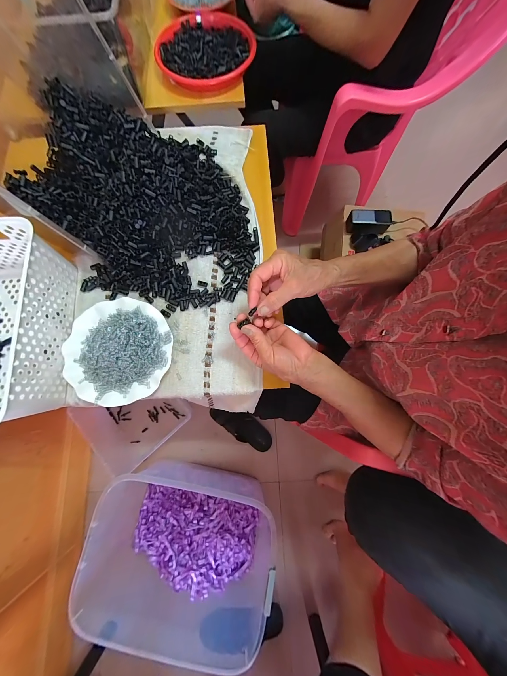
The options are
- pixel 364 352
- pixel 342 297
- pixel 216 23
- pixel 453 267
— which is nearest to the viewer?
pixel 453 267

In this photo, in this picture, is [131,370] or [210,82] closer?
[131,370]

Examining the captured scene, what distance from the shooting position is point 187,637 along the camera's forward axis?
66.0 centimetres

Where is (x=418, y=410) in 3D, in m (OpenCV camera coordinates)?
(0.200, 0.088, 0.270)

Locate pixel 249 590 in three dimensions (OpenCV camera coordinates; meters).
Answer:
(-0.012, 0.777, 0.684)

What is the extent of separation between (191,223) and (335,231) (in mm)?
622

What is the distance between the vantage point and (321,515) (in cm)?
95.4

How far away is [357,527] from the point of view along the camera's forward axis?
1.211ft

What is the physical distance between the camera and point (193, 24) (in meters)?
0.555

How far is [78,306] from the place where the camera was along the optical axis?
1.390ft

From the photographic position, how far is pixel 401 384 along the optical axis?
295 millimetres

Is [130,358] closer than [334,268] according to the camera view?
No

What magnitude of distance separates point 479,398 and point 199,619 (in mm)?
1030

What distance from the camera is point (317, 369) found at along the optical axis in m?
0.330

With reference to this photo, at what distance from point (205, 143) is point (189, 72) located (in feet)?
0.613

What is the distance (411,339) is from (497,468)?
168mm

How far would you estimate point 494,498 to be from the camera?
20.5 cm

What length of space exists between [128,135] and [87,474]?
3.305ft

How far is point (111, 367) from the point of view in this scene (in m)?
0.365

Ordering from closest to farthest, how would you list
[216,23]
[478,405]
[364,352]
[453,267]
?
[478,405]
[453,267]
[364,352]
[216,23]

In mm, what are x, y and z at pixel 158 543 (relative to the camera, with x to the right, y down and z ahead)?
(-301, 651, 704)

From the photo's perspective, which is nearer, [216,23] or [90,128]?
[90,128]

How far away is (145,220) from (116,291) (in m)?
0.146
